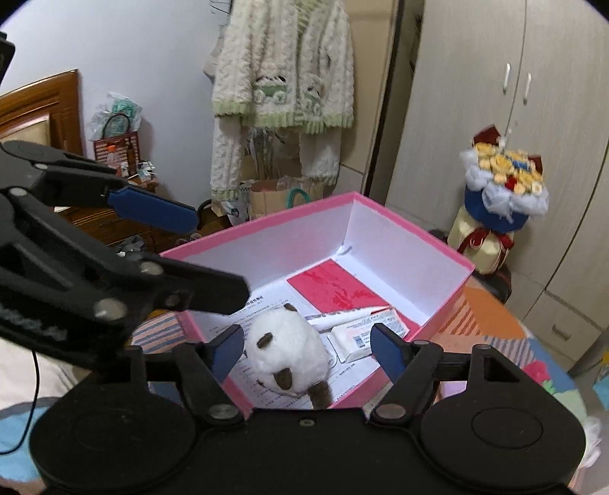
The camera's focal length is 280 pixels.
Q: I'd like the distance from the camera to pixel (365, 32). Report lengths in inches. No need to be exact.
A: 34
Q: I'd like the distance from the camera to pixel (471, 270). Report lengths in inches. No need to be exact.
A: 11
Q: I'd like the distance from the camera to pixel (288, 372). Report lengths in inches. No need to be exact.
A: 9
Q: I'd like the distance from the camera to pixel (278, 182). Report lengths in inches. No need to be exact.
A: 49
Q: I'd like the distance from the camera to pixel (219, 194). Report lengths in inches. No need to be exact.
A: 41
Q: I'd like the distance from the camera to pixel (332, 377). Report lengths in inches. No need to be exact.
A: 11
